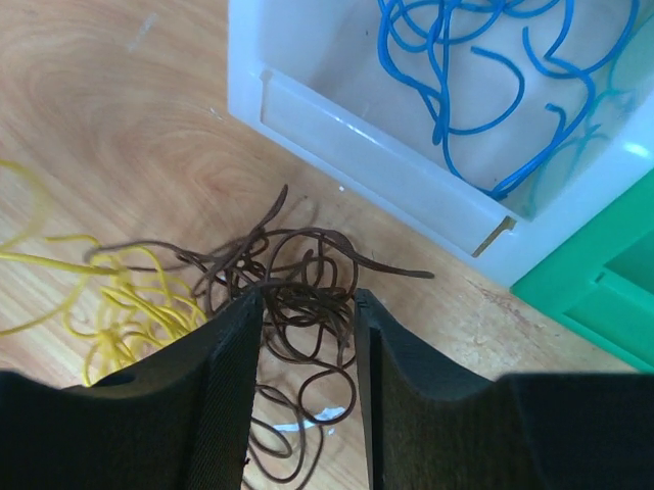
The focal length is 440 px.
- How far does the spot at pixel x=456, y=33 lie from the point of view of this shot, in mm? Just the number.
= 174
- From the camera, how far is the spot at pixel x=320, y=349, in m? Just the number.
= 0.191
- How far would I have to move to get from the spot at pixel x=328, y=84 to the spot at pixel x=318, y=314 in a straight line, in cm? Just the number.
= 9.8
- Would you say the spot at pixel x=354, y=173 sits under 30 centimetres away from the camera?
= yes
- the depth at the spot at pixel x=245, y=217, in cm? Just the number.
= 19.7
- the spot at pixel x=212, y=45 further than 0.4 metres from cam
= no
